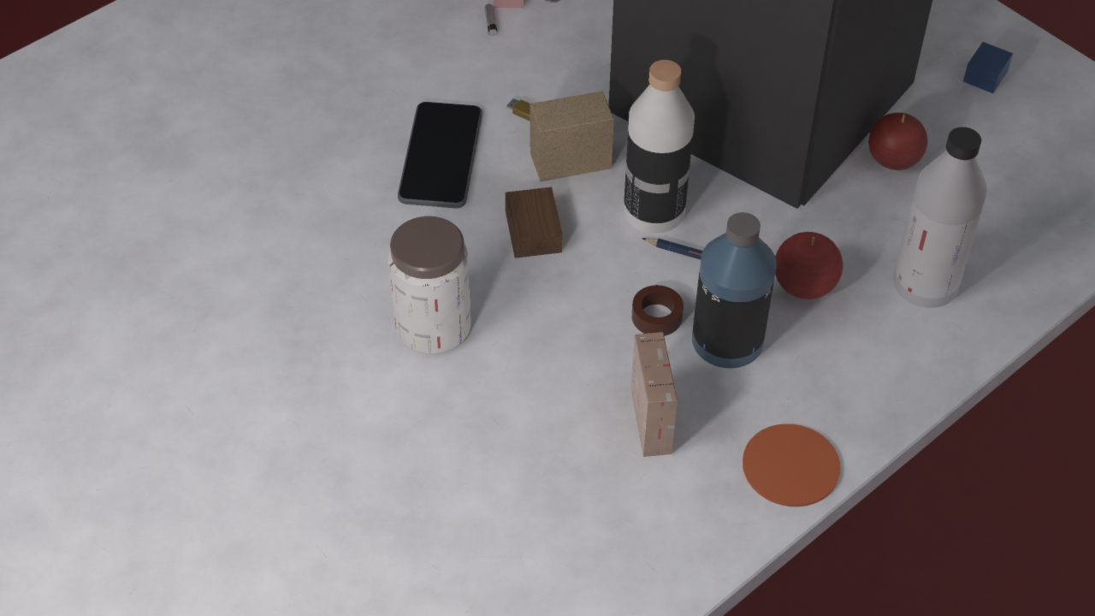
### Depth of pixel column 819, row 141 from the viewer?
approximately 1.73 m

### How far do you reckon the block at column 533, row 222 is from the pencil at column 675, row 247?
approximately 0.15 m

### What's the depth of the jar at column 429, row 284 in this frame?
approximately 1.58 m

